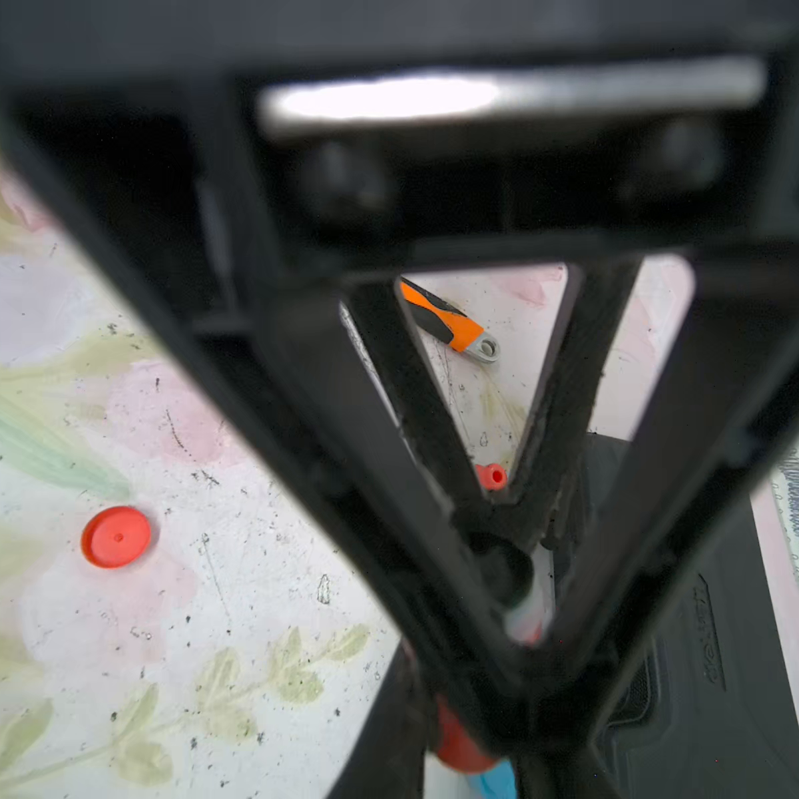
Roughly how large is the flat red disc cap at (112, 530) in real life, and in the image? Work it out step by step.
True size ≈ 2.8 cm
Opposite edges: (103, 510), (129, 564)
Size in the image = √((129 − 103)² + (564 − 510)²) = 60 px
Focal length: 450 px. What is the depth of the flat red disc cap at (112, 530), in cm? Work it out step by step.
Distance = focal length × true size / size in the image = 450 × 2.8 / 60 = 21.0 cm
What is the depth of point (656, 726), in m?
0.256
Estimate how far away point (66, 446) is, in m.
0.220
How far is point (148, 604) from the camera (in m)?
0.215
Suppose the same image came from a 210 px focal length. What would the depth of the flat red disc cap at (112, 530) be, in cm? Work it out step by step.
Distance = focal length × true size / size in the image = 210 × 2.8 / 60 = 9.8 cm
